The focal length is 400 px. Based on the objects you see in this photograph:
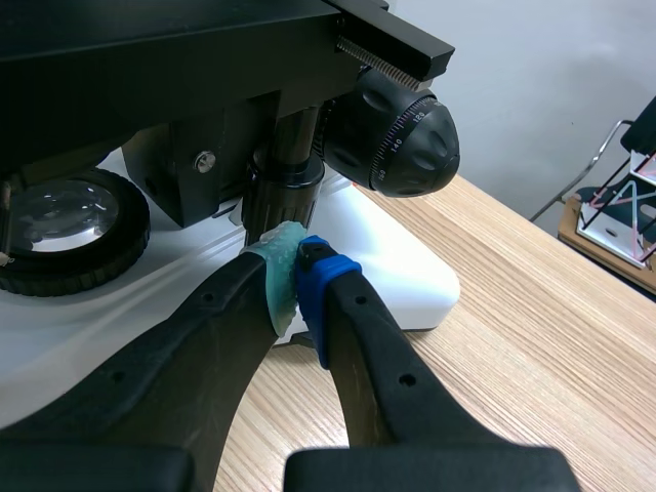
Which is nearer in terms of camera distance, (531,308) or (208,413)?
(208,413)

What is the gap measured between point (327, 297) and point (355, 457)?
0.058m

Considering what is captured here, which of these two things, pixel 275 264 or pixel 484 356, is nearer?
pixel 275 264

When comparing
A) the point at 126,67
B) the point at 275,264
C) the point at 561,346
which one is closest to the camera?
the point at 126,67

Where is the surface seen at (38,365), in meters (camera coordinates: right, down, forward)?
(-0.107, 0.044, 0.143)

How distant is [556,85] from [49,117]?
3.967ft

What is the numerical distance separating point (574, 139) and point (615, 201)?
29.1cm

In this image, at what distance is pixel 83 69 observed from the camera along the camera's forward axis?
0.215 feet

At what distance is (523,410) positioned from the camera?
245 mm

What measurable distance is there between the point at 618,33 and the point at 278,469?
1164mm

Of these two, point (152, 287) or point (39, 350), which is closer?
point (39, 350)

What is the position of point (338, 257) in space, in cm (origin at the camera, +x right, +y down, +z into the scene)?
(0.1, 0.4, 10.8)

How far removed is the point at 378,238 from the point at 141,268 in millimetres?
130

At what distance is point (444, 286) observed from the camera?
24.4 centimetres

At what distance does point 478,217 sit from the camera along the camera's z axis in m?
0.371

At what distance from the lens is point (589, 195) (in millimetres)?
1001

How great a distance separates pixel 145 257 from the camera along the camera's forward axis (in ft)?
0.566

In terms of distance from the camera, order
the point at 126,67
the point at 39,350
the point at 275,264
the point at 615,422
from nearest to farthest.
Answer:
the point at 126,67
the point at 275,264
the point at 39,350
the point at 615,422

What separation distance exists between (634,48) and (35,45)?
47.92 inches

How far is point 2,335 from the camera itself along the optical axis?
13.7 centimetres

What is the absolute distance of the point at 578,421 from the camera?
0.818 feet

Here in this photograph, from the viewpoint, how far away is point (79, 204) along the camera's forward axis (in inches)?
6.41

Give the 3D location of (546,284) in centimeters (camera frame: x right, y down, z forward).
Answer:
(17.6, 3.4, 33.1)
